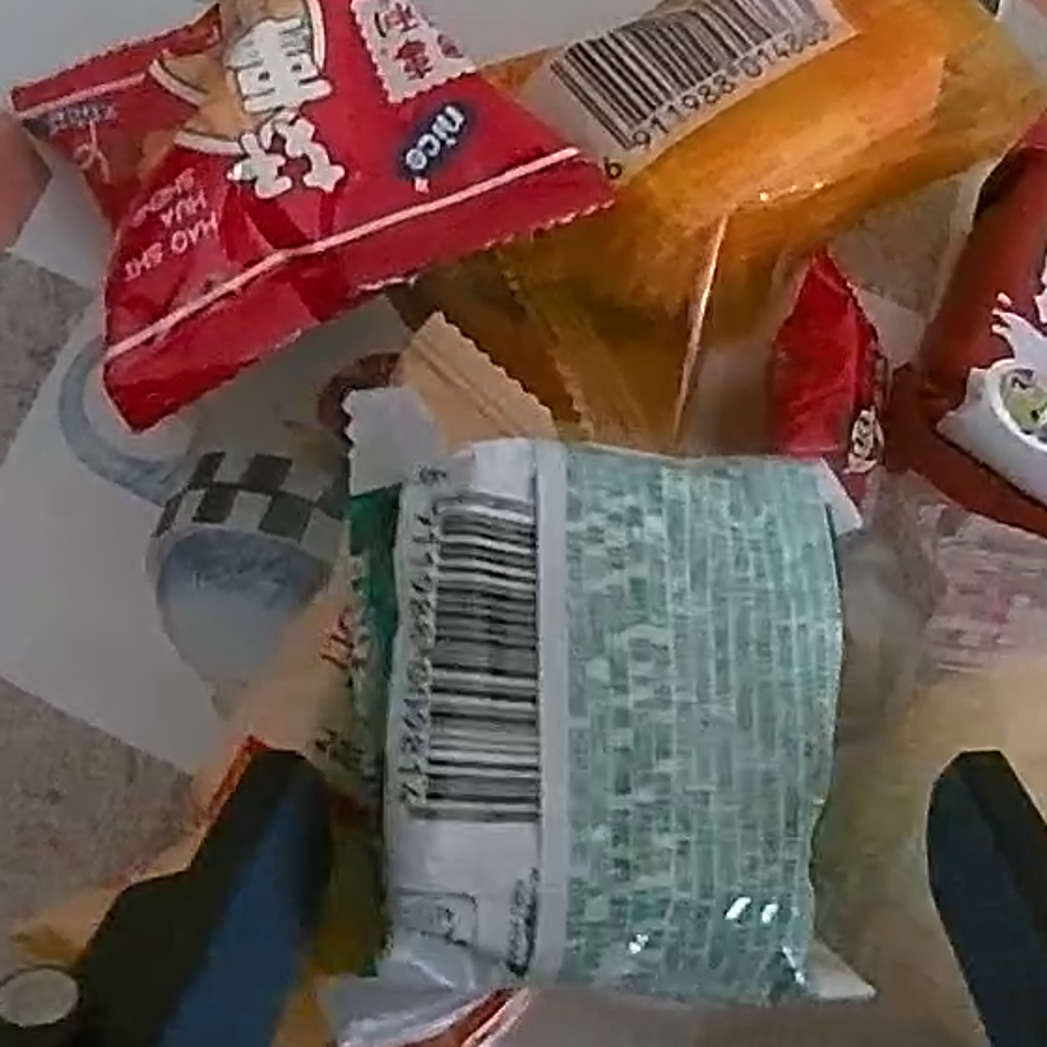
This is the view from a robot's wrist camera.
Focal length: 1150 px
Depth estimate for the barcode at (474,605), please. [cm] About 12 cm
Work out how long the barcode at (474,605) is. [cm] About 3 cm
